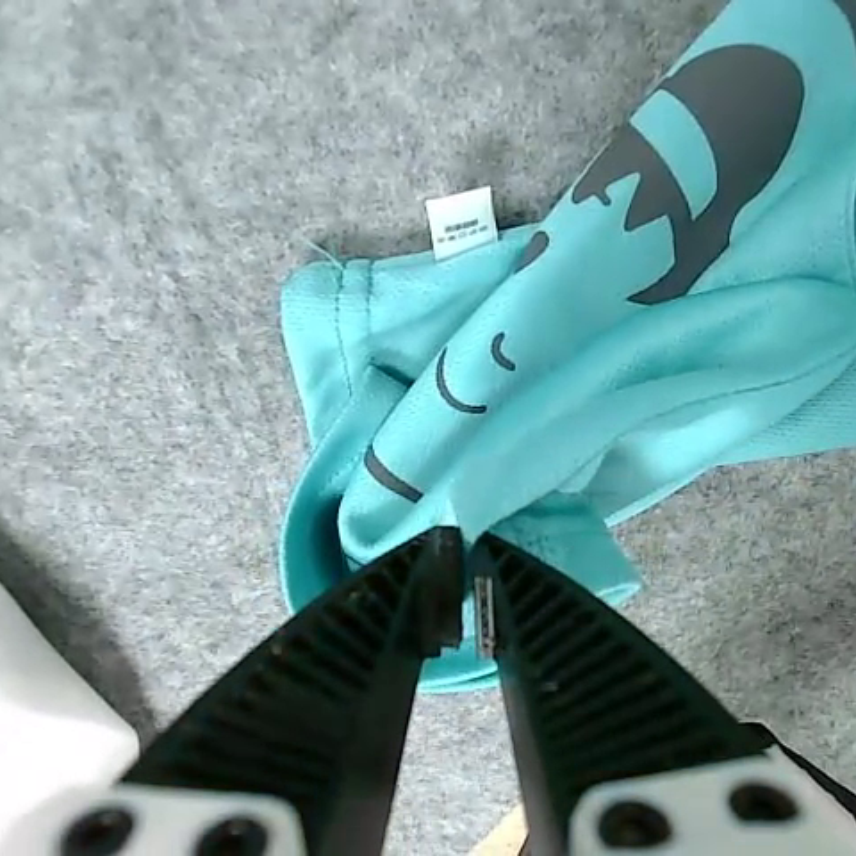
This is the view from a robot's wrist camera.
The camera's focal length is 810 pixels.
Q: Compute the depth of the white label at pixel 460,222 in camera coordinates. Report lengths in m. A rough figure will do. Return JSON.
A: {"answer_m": 0.18}
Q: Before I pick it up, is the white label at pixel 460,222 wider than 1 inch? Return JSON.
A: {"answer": false}
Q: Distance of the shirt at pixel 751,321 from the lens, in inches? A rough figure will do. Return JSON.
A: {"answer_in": 7}
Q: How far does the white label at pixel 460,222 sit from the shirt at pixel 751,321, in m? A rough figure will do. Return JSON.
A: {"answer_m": 0.07}
